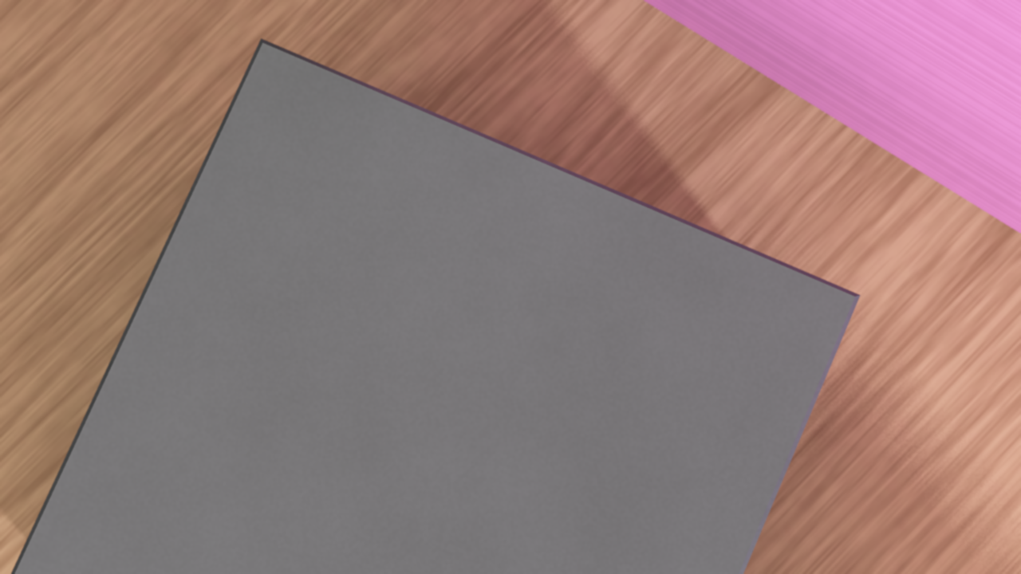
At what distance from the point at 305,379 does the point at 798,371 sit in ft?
0.277

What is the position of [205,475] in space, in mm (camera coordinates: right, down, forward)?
(-52, 32, 413)

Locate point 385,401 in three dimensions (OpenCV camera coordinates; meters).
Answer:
(-0.021, 0.020, 0.415)

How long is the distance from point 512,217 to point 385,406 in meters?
0.039

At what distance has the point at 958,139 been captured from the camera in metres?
0.463

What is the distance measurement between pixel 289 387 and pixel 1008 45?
134 mm

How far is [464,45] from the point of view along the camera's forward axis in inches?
19.72

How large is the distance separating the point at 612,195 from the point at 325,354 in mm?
57

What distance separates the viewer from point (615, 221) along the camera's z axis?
41.9cm

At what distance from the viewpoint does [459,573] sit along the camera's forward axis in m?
0.410

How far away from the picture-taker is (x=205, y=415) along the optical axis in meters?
0.414

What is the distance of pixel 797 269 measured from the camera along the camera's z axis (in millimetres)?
419

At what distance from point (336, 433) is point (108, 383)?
4.0 cm

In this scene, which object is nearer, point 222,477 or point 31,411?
point 222,477

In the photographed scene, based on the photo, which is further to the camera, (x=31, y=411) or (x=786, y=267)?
(x=31, y=411)

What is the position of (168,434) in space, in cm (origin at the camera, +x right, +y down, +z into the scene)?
(-5.8, 2.5, 41.4)

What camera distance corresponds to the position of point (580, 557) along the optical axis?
41.0cm

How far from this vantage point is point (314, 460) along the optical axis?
1.355ft

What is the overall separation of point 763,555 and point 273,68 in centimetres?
14.4

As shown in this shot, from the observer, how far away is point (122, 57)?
1.642 ft
